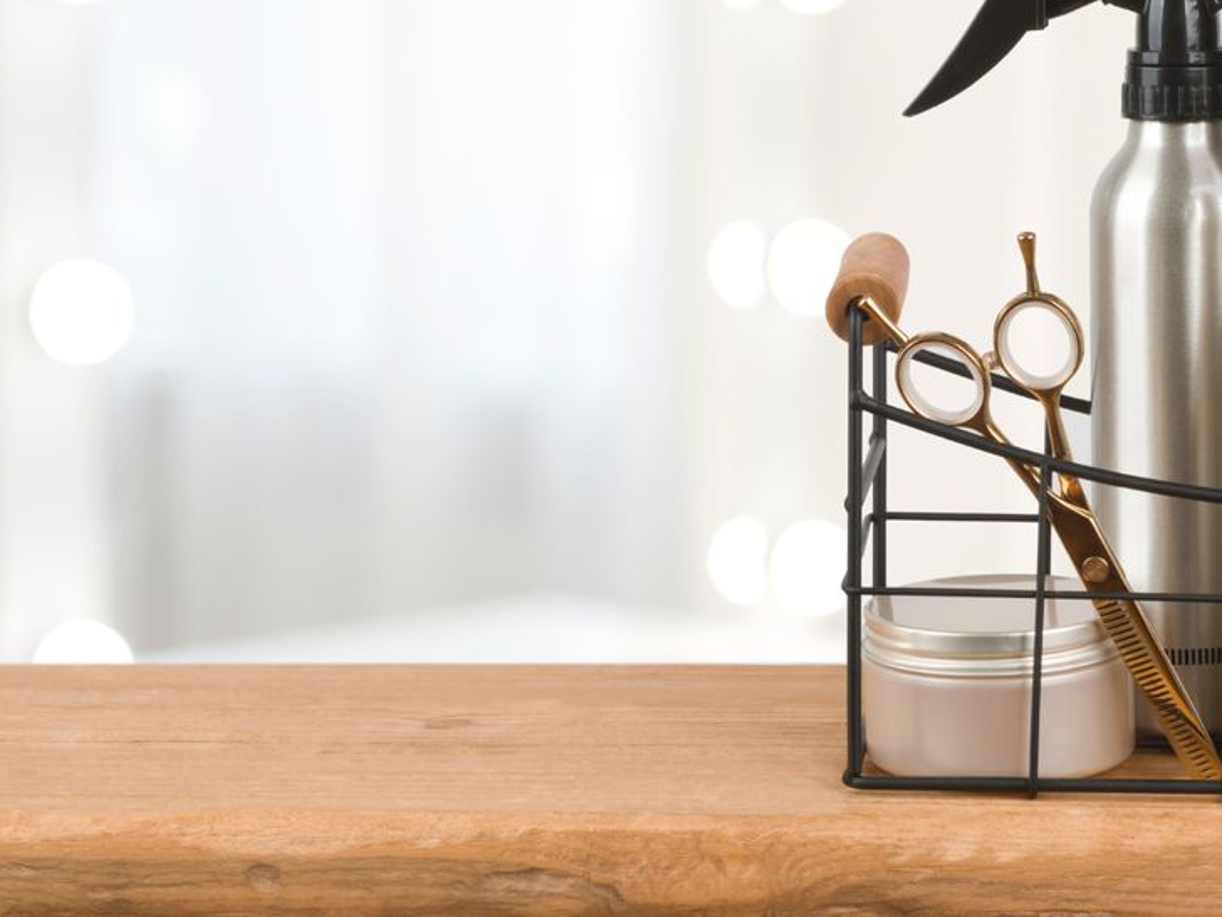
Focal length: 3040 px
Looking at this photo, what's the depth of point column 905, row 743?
Around 90.5 centimeters.

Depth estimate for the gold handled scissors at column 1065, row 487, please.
Around 89.8 centimeters.

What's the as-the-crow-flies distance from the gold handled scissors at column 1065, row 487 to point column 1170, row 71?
Around 12.8 centimeters.

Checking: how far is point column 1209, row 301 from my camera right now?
Around 91.1 centimeters.

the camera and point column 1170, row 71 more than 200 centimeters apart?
No.

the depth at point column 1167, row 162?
Around 90.9 centimeters.

